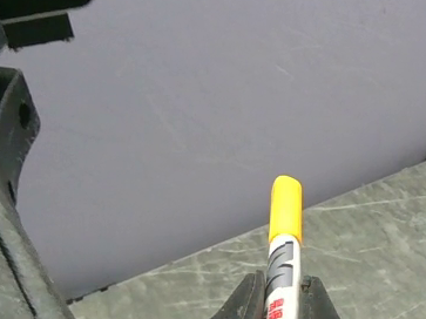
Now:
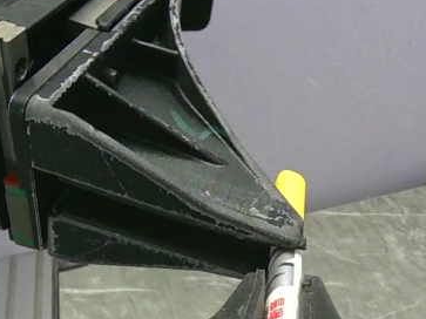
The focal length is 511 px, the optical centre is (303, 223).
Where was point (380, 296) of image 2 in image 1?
[388, 295]
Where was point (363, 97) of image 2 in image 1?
[341, 79]
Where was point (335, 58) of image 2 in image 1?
[303, 40]
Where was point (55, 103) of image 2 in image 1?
moved
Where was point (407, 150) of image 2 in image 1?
[398, 128]
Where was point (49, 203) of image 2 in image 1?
moved
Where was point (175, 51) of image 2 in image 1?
moved
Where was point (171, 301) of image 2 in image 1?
out of view
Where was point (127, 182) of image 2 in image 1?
moved
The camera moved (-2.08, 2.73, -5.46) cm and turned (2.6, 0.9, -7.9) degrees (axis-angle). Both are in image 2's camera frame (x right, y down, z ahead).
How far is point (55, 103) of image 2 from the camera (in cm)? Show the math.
Same point in image 1: it moved, so can't triangulate
Depth by eye ≈ 13.7 cm
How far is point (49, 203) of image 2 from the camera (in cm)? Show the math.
Same point in image 1: it moved, so can't triangulate
Depth by eye ≈ 15.7 cm
